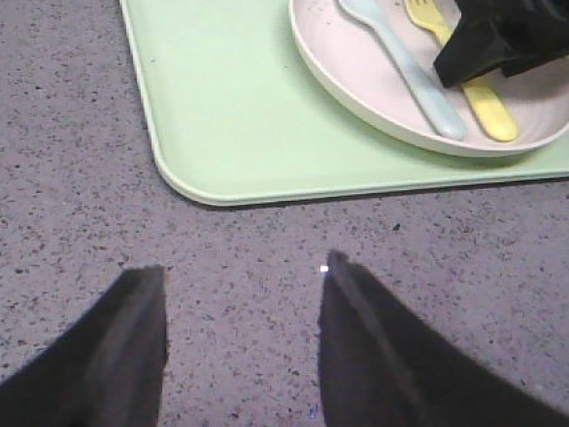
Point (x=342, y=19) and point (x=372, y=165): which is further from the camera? Point (x=342, y=19) is further away.
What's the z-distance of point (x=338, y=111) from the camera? 40.3 cm or so.
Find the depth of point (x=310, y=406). That's 28.8 cm.
